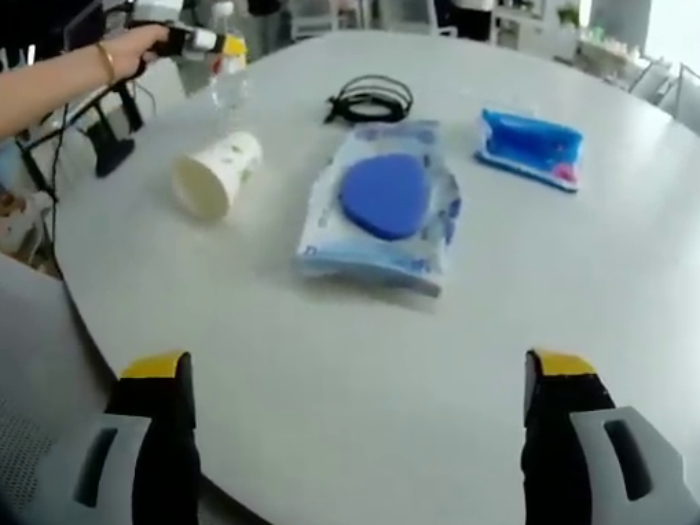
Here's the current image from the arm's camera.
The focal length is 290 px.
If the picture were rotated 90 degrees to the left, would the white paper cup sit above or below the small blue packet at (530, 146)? Below.
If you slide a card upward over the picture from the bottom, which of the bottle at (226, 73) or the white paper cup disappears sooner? The white paper cup.
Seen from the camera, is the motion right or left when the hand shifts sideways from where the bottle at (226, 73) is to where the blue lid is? Right.
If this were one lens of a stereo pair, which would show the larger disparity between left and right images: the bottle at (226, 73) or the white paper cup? The white paper cup.
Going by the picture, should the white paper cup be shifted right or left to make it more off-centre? Left.
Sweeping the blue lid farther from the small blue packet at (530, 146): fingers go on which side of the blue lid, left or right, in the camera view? Right.
